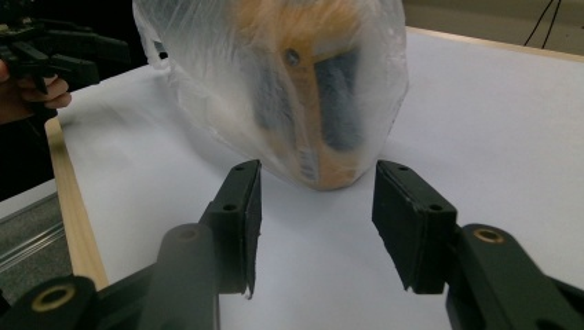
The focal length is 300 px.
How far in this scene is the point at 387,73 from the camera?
0.200 meters

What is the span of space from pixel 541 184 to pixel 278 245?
0.202 metres

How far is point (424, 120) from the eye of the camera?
302mm

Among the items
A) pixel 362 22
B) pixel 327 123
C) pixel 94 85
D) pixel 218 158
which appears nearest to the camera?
pixel 362 22

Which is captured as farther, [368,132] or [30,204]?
[30,204]

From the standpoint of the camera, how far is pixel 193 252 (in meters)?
0.064

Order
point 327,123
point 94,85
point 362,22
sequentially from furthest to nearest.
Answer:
point 94,85 > point 327,123 > point 362,22

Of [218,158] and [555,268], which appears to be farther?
[218,158]

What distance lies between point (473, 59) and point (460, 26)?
1274 millimetres

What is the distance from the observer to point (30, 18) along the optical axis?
0.323 metres

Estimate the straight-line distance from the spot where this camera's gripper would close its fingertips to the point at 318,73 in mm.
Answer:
91

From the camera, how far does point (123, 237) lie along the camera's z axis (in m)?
0.245

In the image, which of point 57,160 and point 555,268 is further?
point 57,160

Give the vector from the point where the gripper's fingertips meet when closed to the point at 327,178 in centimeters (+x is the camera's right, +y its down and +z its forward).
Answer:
(1.9, 0.4, 12.1)

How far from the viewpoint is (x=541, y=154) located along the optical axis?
245 millimetres

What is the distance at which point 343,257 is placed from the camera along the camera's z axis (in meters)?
0.201

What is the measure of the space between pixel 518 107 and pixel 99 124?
494mm

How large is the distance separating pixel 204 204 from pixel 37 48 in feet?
0.866

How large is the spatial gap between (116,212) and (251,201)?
240 millimetres

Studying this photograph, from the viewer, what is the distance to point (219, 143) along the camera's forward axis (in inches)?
12.70

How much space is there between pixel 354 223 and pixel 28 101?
0.400 meters

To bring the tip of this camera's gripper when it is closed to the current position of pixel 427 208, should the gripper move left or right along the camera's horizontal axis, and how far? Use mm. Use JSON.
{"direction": "right", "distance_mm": 25}

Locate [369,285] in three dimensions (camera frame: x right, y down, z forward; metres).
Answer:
(0.048, 0.075, 0.184)

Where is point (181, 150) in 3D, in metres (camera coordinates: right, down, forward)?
(-0.120, -0.015, 0.326)

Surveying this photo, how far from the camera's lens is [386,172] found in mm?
93

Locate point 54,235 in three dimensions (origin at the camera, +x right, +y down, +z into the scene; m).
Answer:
(-0.940, 0.283, 1.177)

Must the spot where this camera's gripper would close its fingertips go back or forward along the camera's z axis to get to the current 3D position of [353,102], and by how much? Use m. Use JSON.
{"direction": "forward", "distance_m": 0.085}
